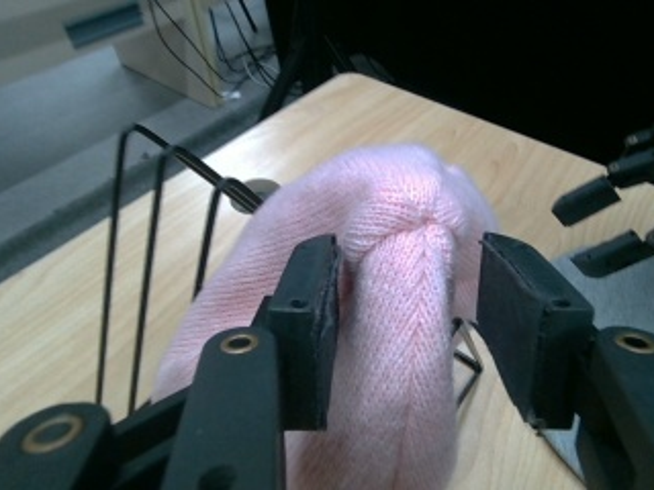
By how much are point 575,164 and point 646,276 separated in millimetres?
154

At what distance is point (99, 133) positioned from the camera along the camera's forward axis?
152.0cm

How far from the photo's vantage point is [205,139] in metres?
1.50

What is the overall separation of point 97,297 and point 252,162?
190 millimetres

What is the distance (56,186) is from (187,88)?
22.31 inches

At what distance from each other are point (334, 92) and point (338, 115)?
51 millimetres

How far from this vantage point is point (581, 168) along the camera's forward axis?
434 millimetres

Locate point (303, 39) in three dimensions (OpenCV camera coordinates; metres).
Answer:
(-0.066, -0.594, 1.289)

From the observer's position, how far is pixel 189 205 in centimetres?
41.8

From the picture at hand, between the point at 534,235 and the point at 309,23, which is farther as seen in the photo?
the point at 309,23

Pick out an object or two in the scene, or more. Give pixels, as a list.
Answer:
- pink hat (381, 205)

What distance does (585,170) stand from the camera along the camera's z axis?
43.2 cm

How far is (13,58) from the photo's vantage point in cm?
111.5

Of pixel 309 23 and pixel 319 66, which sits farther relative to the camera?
pixel 319 66

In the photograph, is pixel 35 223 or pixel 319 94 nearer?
pixel 319 94

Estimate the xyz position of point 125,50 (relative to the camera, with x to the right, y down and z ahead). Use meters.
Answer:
(-0.765, -0.747, 1.756)

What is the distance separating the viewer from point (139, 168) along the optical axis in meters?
1.39

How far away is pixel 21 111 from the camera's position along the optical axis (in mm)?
1619
